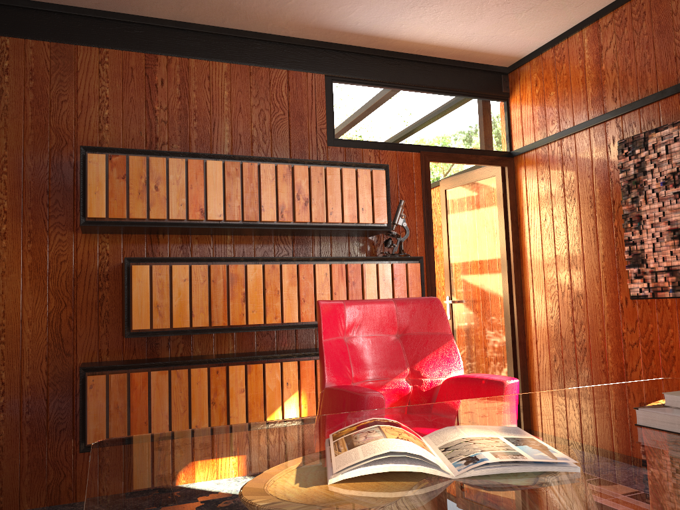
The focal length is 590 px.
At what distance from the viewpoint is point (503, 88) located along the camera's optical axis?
4.17 meters

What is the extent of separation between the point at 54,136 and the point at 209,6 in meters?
1.08

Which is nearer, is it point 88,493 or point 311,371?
point 88,493

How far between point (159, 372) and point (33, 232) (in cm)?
98

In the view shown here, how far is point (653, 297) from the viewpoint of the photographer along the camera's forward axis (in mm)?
3028

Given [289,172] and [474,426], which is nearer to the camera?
[474,426]

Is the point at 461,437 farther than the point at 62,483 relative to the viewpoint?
No

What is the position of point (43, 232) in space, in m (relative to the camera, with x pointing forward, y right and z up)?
(3.01, -1.52, 0.12)

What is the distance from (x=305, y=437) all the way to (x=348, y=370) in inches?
39.2

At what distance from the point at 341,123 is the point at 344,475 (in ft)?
9.82

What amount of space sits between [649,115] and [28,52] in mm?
3273

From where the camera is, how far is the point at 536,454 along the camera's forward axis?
1.03 meters

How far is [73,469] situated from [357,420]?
211 centimetres

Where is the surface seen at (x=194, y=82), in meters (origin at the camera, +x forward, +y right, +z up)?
(3.37, -0.83, 0.99)

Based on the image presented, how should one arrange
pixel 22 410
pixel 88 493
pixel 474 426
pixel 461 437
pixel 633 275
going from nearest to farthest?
pixel 88 493
pixel 461 437
pixel 474 426
pixel 22 410
pixel 633 275

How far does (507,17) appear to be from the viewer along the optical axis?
3451 mm

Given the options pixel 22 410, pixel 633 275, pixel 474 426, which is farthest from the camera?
pixel 633 275

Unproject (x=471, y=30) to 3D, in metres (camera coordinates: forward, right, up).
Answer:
(3.60, 0.80, 1.37)

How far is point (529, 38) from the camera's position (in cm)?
373

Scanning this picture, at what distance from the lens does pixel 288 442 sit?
1281mm

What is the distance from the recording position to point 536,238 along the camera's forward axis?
3934mm

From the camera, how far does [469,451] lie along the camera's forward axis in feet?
3.49

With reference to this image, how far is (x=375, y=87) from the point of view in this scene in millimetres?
3826
